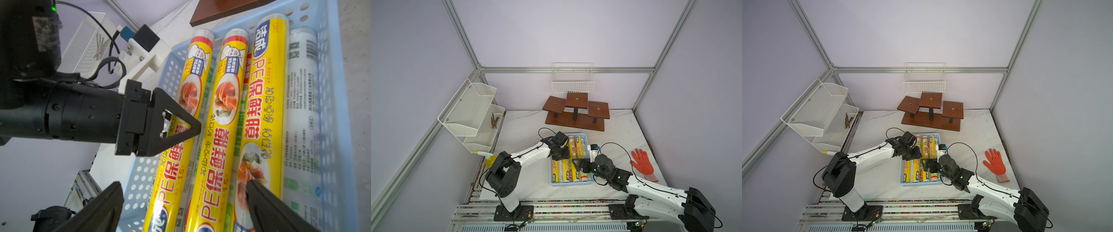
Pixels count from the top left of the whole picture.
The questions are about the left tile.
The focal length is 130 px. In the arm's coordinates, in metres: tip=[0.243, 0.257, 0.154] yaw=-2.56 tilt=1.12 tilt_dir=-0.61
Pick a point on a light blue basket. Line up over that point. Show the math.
Light blue basket: at (337, 120)
Where the gripper would land: (220, 190)
Gap right in the image ≈ 0.105 m
Gap up in the image ≈ 0.043 m
Image right, in the arm's axes = (cos(yaw), sin(yaw)) = (cos(-2.56), sin(-2.56)) = (-0.836, -0.549)
Image up, in the arm's axes = (-sin(yaw), cos(yaw)) = (0.549, -0.836)
Move = gap right · image right + gap up · image up = 0.105 · (-0.836, -0.549) + 0.043 · (0.549, -0.836) = (-0.064, -0.094) m
Goal = tip + move = (0.243, 0.257) + (-0.064, -0.094) = (0.179, 0.163) m
Distance to move = √((-0.064)² + (-0.094)²) = 0.114 m
Lined up before the move (within 0.02 m)? 0.114 ≥ 0.02, so no
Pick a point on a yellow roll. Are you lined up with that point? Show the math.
Yellow roll: at (197, 66)
Where the gripper would land: (220, 190)
Gap right in the image ≈ -0.005 m
Gap up in the image ≈ 0.160 m
Image right, in the arm's axes = (cos(yaw), sin(yaw)) = (cos(-2.56), sin(-2.56)) = (-0.836, -0.549)
Image up, in the arm's axes = (-sin(yaw), cos(yaw)) = (0.549, -0.836)
Move = gap right · image right + gap up · image up = -0.005 · (-0.836, -0.549) + 0.160 · (0.549, -0.836) = (0.092, -0.131) m
Goal = tip + move = (0.243, 0.257) + (0.092, -0.131) = (0.335, 0.126) m
Distance to move = √(0.092² + (-0.131)²) = 0.160 m
Lined up (within 0.02 m)? 0.160 ≥ 0.02, so no
